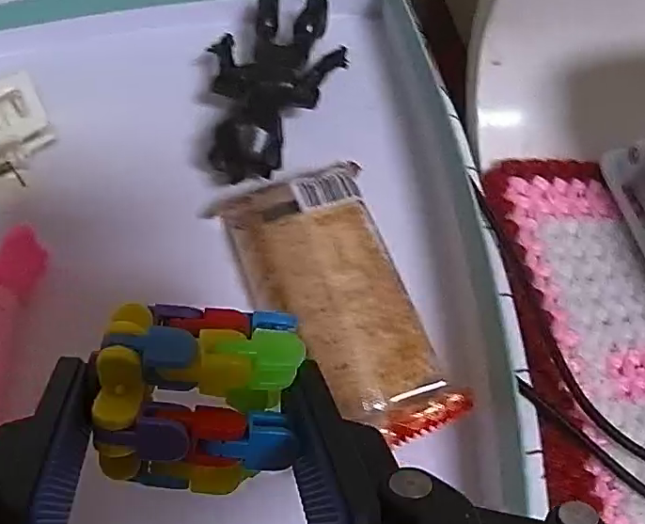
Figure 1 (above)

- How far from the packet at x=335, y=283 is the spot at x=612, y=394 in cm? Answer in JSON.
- {"answer_cm": 12.1}
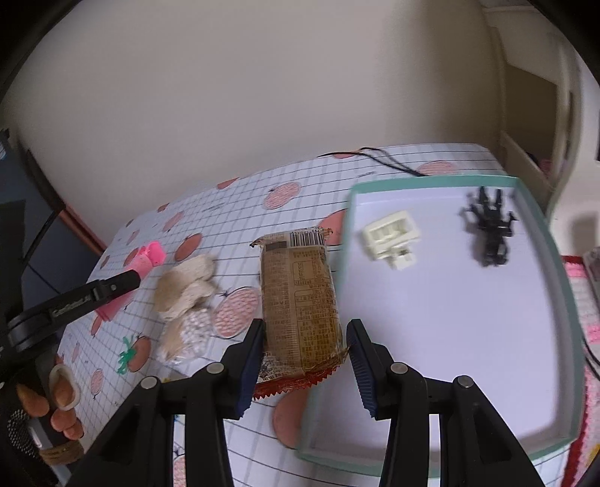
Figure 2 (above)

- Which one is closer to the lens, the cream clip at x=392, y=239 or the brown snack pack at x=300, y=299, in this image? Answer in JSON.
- {"answer": "brown snack pack"}
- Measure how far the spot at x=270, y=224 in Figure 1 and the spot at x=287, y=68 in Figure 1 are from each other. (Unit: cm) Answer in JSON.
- {"answer_cm": 7.7}
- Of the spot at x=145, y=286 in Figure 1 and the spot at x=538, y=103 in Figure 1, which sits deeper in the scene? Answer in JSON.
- {"answer": "spot at x=538, y=103 in Figure 1"}
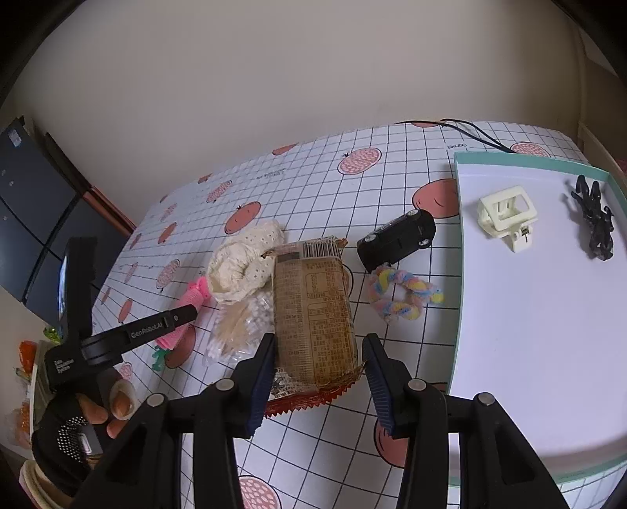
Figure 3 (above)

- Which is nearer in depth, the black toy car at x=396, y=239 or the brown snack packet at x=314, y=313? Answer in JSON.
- {"answer": "brown snack packet"}
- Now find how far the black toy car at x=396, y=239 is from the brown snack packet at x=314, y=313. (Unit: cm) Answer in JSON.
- {"answer_cm": 11.1}
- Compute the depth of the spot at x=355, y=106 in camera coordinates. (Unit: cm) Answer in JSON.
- {"answer_cm": 39.1}
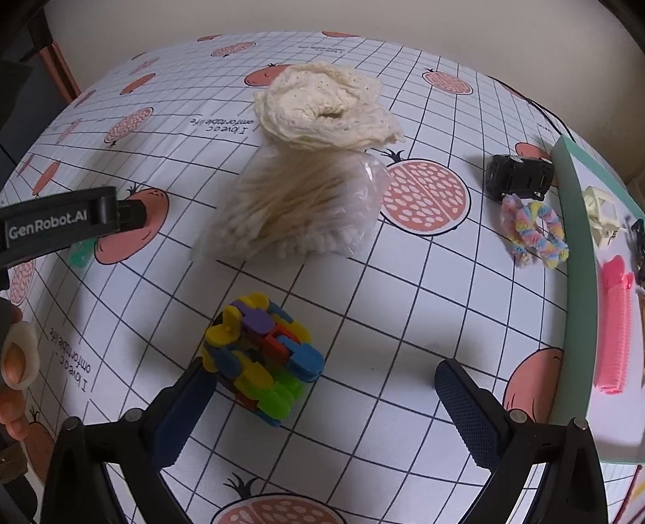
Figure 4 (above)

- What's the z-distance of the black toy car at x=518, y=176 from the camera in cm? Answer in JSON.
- {"answer_cm": 13.4}
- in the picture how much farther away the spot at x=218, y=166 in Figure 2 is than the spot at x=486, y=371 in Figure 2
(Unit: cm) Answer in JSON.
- {"answer_cm": 44.1}
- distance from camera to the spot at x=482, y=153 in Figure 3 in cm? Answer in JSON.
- {"answer_cm": 19.0}
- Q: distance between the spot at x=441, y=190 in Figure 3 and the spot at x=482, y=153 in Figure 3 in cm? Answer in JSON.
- {"answer_cm": 6.8}
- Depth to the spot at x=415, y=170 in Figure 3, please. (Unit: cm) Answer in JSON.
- {"answer_cm": 25.9}
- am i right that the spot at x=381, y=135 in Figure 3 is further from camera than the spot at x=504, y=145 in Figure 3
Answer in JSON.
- {"answer": true}
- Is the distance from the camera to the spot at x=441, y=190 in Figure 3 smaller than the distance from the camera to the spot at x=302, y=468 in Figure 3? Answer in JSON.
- {"answer": false}
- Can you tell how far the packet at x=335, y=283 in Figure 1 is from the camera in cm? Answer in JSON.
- {"answer_cm": 17.5}
